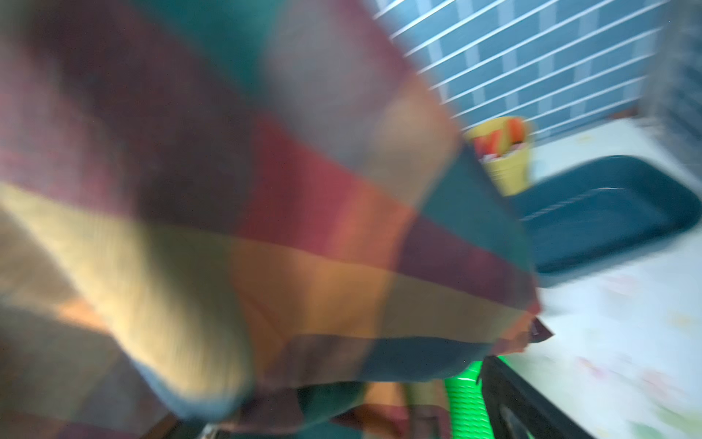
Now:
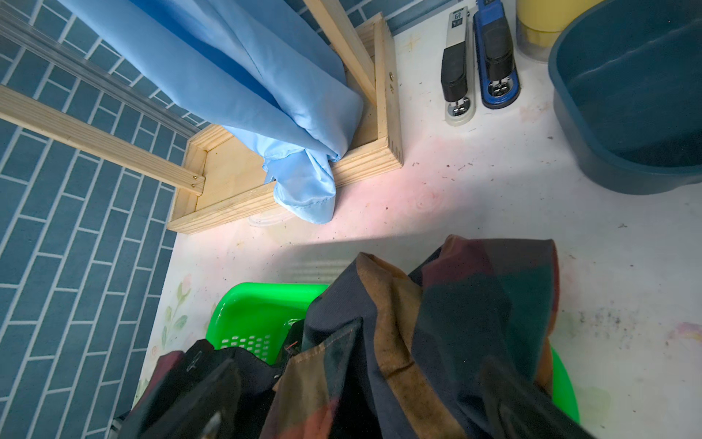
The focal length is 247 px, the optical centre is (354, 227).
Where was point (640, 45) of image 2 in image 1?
[528, 216]
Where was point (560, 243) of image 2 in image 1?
[508, 317]
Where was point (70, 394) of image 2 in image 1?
out of view
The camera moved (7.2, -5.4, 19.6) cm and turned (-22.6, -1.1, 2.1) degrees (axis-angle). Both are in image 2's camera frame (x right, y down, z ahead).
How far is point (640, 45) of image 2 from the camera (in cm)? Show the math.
Match in image 1: (528, 216)
Lens distortion: small, but non-square pixels can throw off triangulation
Depth by eye ≈ 24.3 cm
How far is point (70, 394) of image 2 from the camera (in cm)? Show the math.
Match in image 1: out of view, so can't triangulate
Depth by eye ≈ 52.6 cm
